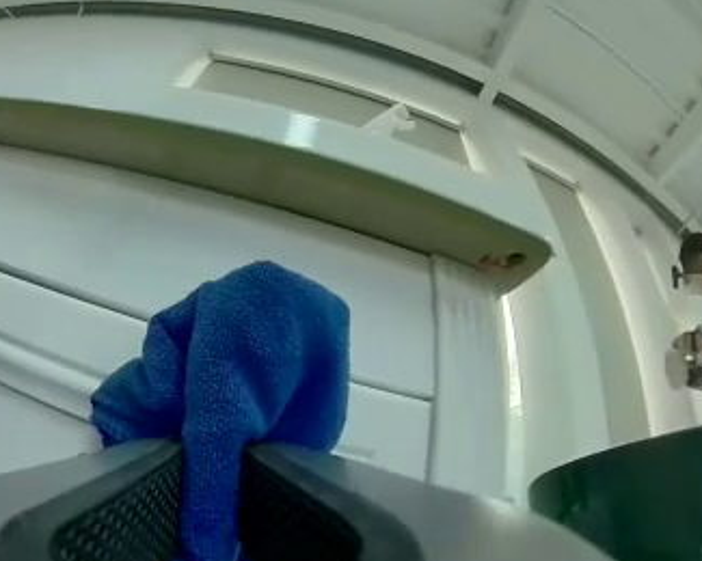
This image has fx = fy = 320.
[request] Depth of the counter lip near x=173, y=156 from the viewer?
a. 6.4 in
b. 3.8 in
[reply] a
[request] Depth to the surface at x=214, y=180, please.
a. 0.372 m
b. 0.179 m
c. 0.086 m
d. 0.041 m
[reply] b
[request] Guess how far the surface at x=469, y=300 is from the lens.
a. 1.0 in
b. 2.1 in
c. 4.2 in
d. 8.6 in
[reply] d
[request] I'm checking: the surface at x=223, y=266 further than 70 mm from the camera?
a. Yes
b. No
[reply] a
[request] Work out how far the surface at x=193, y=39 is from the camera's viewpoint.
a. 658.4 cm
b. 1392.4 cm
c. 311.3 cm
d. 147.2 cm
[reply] d
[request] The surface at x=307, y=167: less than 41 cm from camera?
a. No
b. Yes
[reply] b
